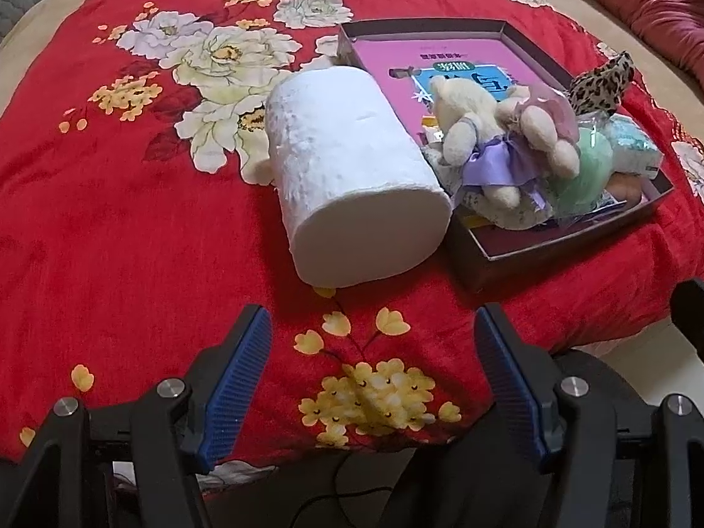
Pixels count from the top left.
**From this photo, how wide is the white roll seen at (367,210)?
A. 8.0 cm
B. 5.0 cm**
A.

**Of the red floral blanket seen at (115,225) and the white roll seen at (367,210), which one is farther from the camera?
A. the red floral blanket
B. the white roll**
A.

